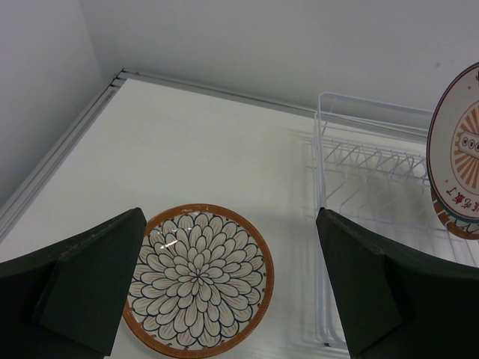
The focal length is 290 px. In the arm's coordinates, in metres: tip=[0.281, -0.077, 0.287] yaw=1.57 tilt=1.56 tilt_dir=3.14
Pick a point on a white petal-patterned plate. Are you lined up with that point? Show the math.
White petal-patterned plate: at (200, 293)
Going straight down, the gripper lands at: (203, 334)
Offset right in the picture ≈ -0.009 m
Offset up in the picture ≈ 0.051 m
Picture right, in the arm's axes = (cos(yaw), sin(yaw)) = (cos(1.57), sin(1.57)) = (0.001, 1.000)
Picture up, in the arm's axes = (-sin(yaw), cos(yaw)) = (-1.000, 0.001)
Move = offset right × picture right + offset up × picture up = -0.009 × (0.001, 1.000) + 0.051 × (-1.000, 0.001) = (-0.051, -0.009) m
Target = tip + move = (0.281, -0.077) + (-0.051, -0.009) = (0.230, -0.086) m
Length of the move = √((-0.051)² + (-0.009)²) = 0.052 m
Lined up (within 0.02 m)? 0.052 ≥ 0.02, so no
